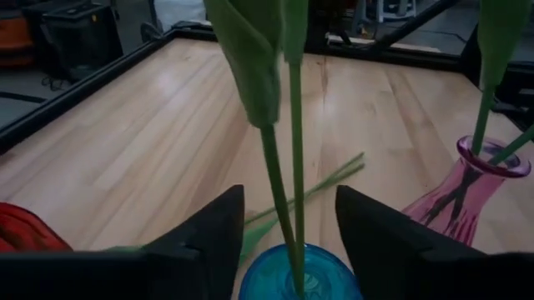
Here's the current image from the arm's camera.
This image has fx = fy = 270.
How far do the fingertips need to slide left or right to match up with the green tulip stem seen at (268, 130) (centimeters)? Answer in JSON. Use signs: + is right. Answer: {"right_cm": -1.0}
